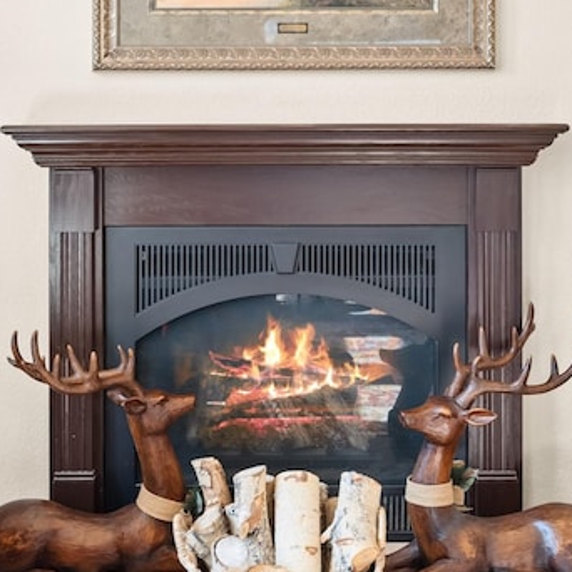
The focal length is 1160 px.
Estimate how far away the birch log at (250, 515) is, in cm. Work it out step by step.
Opposite edges: (253, 466), (252, 564)
Physical span ≈ 21.5 cm
Span in pixels = √((253 - 252)² + (564 - 466)²) = 98 px
Depth = focal length × physical span / span in pixels = 1160 × 21.5 / 98 = 254.5 cm
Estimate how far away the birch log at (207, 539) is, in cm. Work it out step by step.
Opposite edges: (224, 507), (196, 556)
Physical span ≈ 12.6 cm
Span in pixels = √((224 - 196)² + (556 - 507)²) = 56 px
Depth = focal length × physical span / span in pixels = 1160 × 12.6 / 56 = 261.0 cm
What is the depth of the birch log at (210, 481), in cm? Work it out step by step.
Opposite edges: (207, 456), (223, 506)
Physical span ≈ 12.1 cm
Span in pixels = √((223 - 207)² + (506 - 456)²) = 52 px
Depth = focal length × physical span / span in pixels = 1160 × 12.1 / 52 = 269.9 cm
